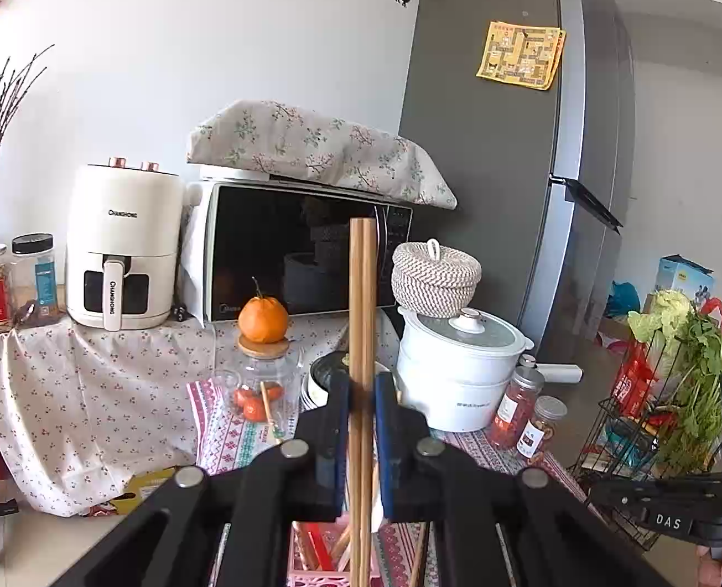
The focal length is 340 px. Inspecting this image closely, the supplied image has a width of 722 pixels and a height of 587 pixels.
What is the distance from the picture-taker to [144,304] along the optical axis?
0.520m

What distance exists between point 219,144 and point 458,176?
0.638 m

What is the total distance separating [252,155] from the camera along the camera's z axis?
470 millimetres

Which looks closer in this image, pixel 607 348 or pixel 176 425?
pixel 176 425

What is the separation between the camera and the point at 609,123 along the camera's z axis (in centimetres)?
69.9

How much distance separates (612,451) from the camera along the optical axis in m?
0.493

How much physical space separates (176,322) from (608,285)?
1.481 m

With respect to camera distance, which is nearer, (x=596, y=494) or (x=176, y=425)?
(x=596, y=494)

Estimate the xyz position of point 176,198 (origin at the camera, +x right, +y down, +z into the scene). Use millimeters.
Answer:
(-334, -173, 537)

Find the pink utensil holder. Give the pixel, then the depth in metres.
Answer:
[321,585], 0.207 metres

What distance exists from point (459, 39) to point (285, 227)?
2.606ft

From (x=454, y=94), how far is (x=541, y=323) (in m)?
0.663

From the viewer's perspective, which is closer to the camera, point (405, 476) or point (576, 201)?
point (405, 476)

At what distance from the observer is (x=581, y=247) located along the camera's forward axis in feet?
2.359

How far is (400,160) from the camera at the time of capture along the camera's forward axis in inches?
26.32

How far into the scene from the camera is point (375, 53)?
89.3cm

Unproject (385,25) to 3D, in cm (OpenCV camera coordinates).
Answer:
(8.1, -89.1, 87.0)

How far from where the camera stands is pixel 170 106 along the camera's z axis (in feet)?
2.086
